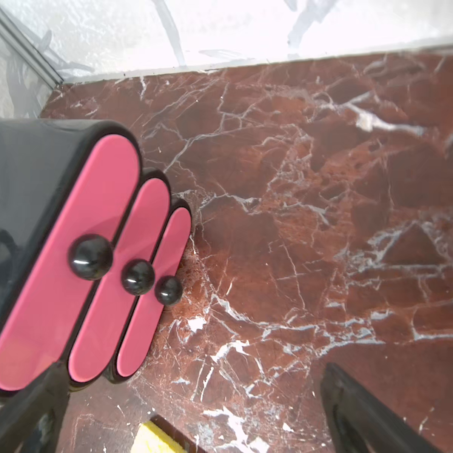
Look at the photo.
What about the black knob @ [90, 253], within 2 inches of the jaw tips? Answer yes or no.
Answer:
no
